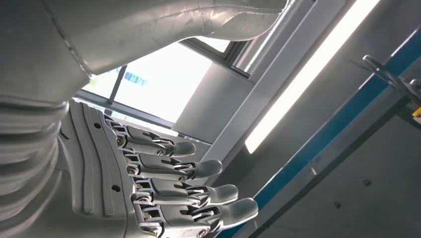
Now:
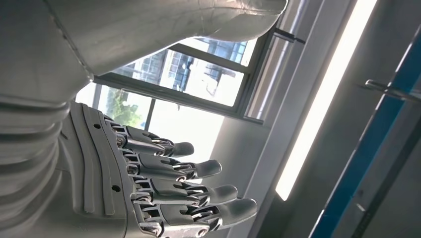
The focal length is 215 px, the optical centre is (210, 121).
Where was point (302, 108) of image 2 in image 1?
[291, 71]
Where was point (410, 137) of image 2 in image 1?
[377, 120]
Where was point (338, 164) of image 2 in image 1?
[307, 131]
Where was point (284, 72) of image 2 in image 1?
[284, 28]
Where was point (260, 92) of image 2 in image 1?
[255, 45]
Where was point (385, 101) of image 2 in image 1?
[372, 80]
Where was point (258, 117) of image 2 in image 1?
[246, 70]
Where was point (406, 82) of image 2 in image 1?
[396, 67]
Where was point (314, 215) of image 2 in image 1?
[272, 170]
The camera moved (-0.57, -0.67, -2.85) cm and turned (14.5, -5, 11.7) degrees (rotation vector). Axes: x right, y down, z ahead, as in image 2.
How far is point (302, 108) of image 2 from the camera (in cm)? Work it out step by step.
In image 1: (291, 71)
Lens distortion: small
Corrected for the turn = (291, 71) rotated by (-14.5, 5, -11.7) degrees = (303, 108)
Disparity in x = 303 - 302 = 1 px, too small to triangulate
Depth ≈ 286.3 cm
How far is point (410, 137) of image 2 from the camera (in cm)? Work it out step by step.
In image 1: (377, 120)
Lens distortion: small
Corrected for the turn = (377, 120) rotated by (-14.5, 5, -11.7) degrees = (413, 138)
Disparity in x = 413 - 410 = 3 px, too small to triangulate
Depth ≈ 151.8 cm
